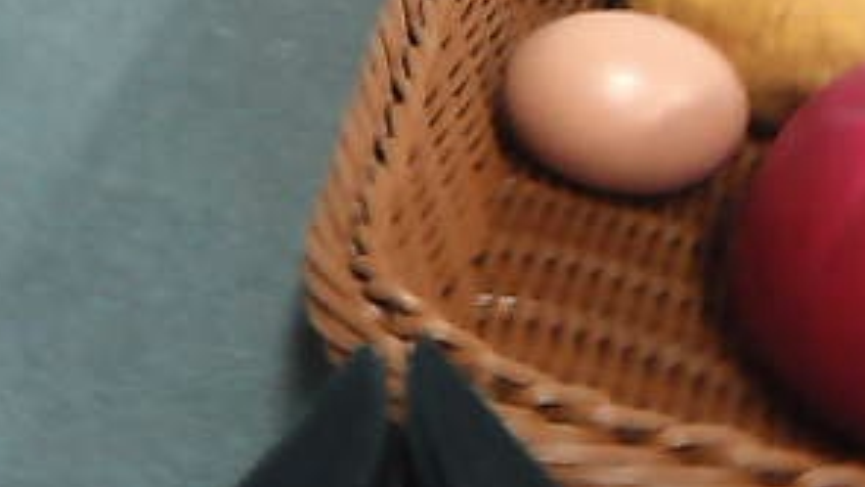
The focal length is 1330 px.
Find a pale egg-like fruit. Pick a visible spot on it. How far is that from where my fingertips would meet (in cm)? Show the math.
Where the fingertips would meet: at (408, 383), depth ≈ 12.3 cm
Pale egg-like fruit: at (626, 104), depth ≈ 30.6 cm
Ahead = object depth − fingertip depth = 30.6 − 12.3 = 18.3 cm
Right of the fingertips ≈ 5.2 cm
Down from the fingertips ≈ -2.0 cm
Straight-line distance = √(ahead² + right² + down²) = √(18.3² + 5.2² + (-2.0)²) = 19.1 cm
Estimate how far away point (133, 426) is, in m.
0.253
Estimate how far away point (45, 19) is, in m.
0.355
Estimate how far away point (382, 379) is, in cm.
11.4
